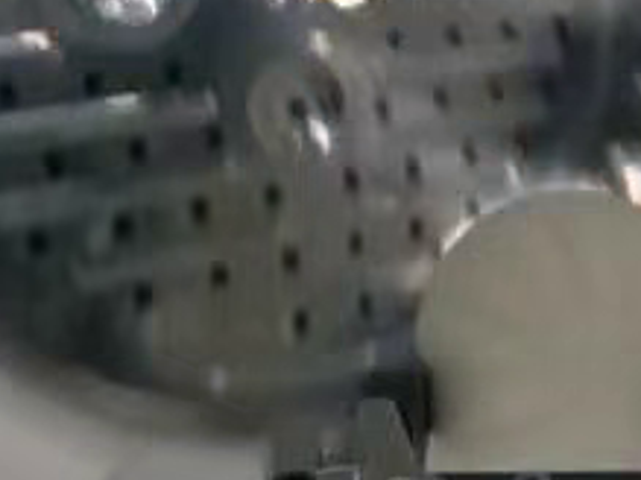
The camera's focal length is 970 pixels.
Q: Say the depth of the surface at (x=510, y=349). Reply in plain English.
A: In this image, the depth of the surface at (x=510, y=349) is roughly 227 mm.
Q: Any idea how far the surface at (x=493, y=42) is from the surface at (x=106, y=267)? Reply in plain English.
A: The surface at (x=493, y=42) and the surface at (x=106, y=267) are 159 mm apart.
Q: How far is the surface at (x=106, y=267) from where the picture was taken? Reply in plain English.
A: Looking through the camera, the surface at (x=106, y=267) is about 329 mm away.
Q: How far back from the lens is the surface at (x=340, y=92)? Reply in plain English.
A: From where the picture was taken, the surface at (x=340, y=92) is about 350 mm away.
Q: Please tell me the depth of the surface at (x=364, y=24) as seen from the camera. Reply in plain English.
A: The depth at the surface at (x=364, y=24) is 350 mm.
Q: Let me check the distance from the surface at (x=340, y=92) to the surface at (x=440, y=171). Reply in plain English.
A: Measured point to point, the surface at (x=340, y=92) and the surface at (x=440, y=171) are 47 mm apart.
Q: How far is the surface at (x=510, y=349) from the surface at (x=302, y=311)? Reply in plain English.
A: The 3D distance between the surface at (x=510, y=349) and the surface at (x=302, y=311) comes to 131 mm.
